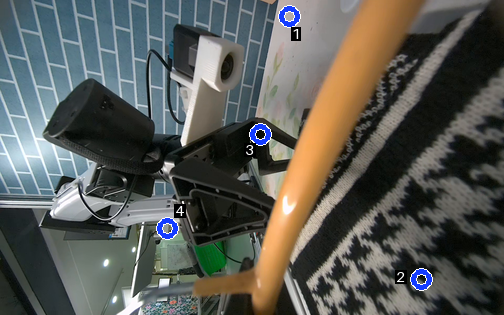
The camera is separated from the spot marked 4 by 86.4 centimeters.
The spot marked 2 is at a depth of 10.6 centimeters.
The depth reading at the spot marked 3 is 19.8 centimeters.
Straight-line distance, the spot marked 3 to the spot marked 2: 16.2 centimeters.
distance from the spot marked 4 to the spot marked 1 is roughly 91.3 centimeters
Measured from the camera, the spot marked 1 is 37.0 centimeters away.
